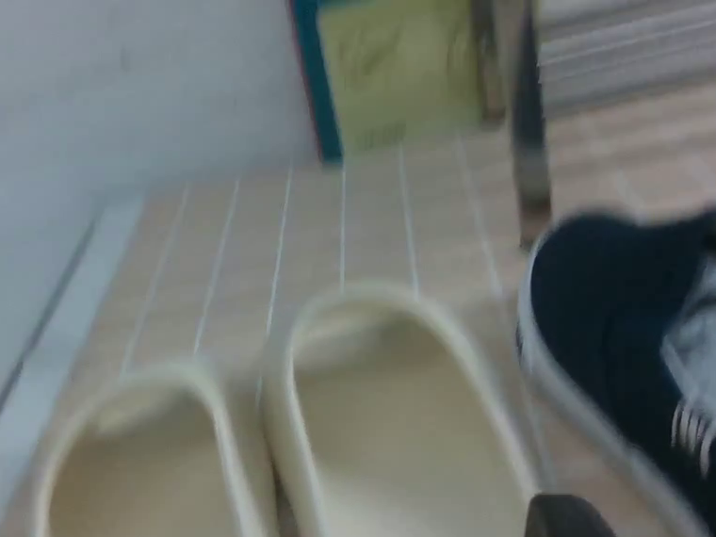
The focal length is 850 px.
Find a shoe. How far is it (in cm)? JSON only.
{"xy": [401, 458], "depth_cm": 39.2}
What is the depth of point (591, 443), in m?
0.40
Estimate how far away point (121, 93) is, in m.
0.75
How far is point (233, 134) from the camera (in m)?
0.77
